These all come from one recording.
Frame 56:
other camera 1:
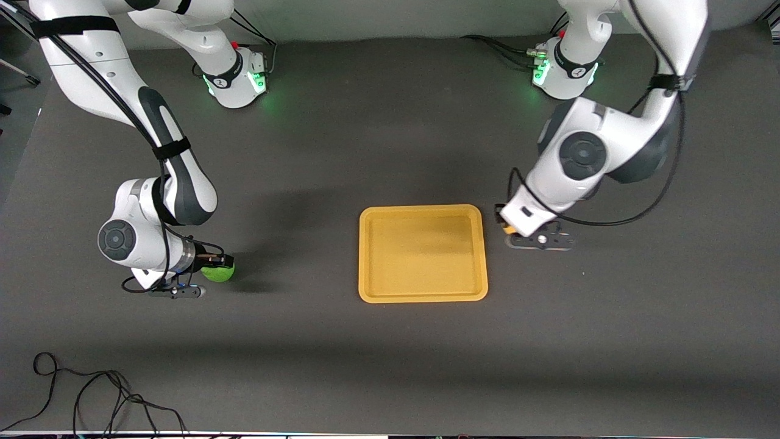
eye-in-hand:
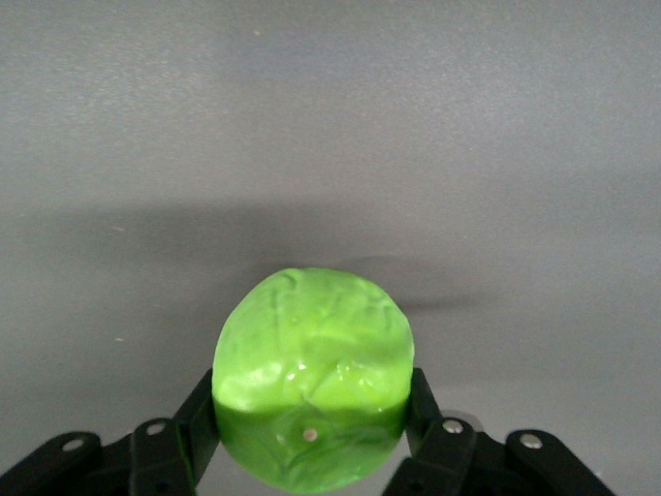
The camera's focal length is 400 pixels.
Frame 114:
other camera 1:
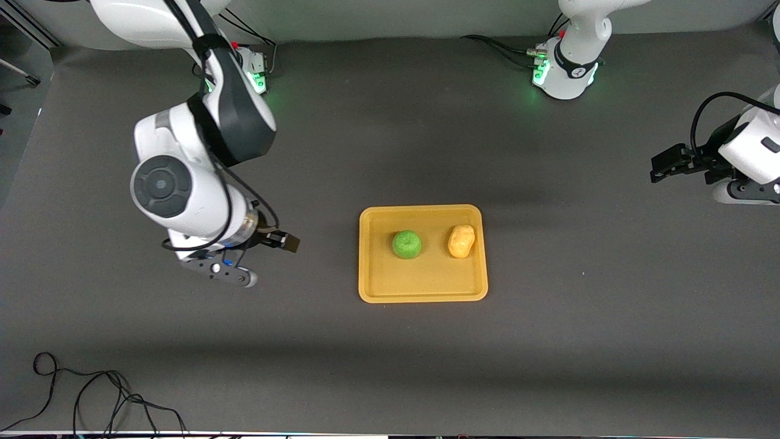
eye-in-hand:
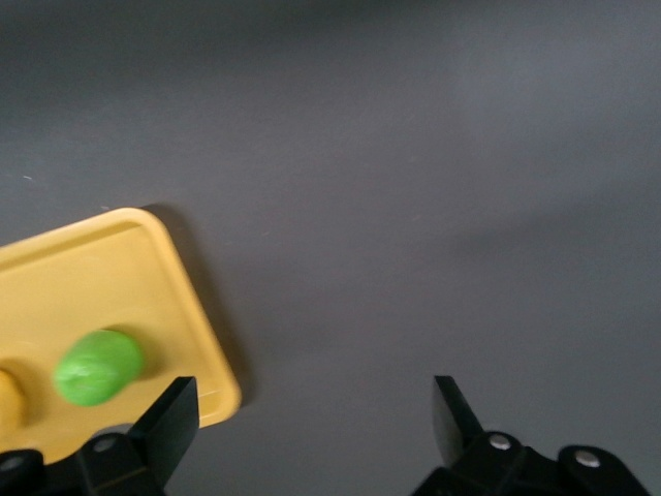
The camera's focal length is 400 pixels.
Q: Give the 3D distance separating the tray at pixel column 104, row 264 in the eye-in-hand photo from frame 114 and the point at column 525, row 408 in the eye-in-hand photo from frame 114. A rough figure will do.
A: 53 cm
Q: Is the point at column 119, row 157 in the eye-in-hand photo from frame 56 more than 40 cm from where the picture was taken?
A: no
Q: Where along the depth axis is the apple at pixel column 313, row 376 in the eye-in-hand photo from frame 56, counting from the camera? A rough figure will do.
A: 11 cm
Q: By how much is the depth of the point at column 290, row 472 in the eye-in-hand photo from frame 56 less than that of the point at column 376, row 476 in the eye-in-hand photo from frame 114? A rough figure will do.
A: 41 cm
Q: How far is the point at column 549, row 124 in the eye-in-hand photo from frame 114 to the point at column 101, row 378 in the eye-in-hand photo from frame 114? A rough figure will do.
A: 52 cm
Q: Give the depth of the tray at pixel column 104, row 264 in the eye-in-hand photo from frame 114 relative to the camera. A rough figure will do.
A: 43 cm
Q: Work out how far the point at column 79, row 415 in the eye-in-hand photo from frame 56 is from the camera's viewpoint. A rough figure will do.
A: 22 cm
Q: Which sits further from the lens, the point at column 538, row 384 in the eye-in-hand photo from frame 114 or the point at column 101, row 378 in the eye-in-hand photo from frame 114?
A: the point at column 538, row 384 in the eye-in-hand photo from frame 114
